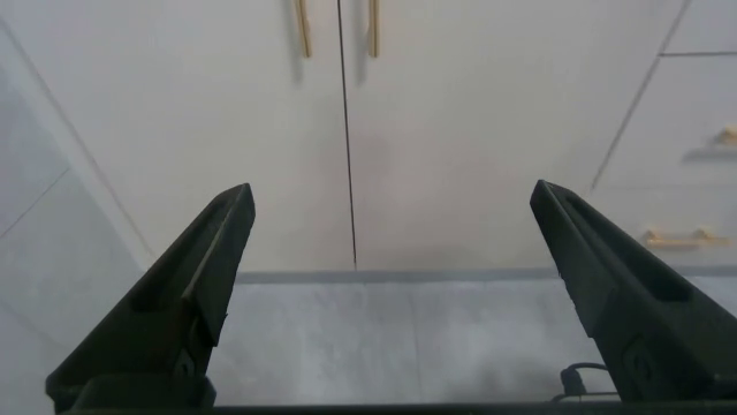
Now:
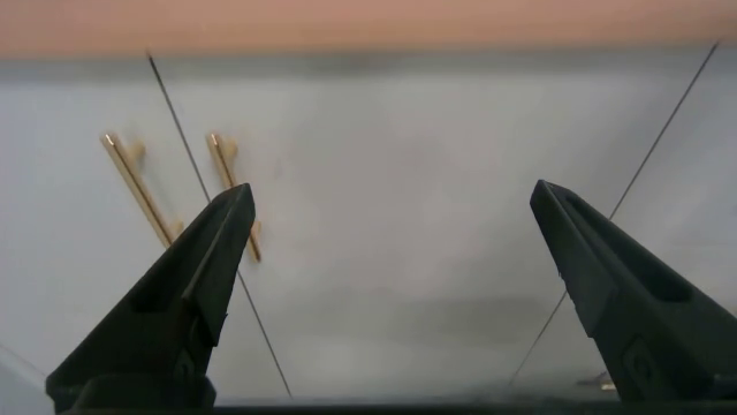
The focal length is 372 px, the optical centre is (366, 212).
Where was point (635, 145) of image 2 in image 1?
out of view
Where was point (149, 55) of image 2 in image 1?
out of view
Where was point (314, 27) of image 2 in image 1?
out of view
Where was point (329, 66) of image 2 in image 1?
out of view
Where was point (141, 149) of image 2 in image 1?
out of view
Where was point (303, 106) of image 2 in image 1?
out of view
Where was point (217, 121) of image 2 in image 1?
out of view
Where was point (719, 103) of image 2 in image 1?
out of view
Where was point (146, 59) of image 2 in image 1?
out of view
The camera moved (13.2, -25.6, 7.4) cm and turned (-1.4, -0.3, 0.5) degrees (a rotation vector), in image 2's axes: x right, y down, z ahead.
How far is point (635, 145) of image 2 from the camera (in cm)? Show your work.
Same point in image 1: out of view, so can't triangulate
Estimated depth ~ 27.9 cm
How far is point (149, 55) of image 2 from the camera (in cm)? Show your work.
Same point in image 1: out of view, so can't triangulate
Estimated depth ~ 22.5 cm
